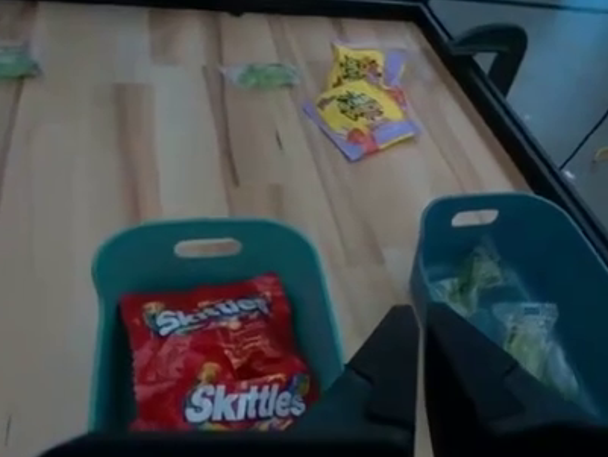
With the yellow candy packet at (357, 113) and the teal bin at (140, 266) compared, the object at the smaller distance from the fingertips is the teal bin.
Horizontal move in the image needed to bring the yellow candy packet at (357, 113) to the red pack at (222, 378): left.
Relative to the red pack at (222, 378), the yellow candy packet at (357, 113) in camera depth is farther.
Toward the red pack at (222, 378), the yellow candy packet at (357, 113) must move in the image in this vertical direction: down.
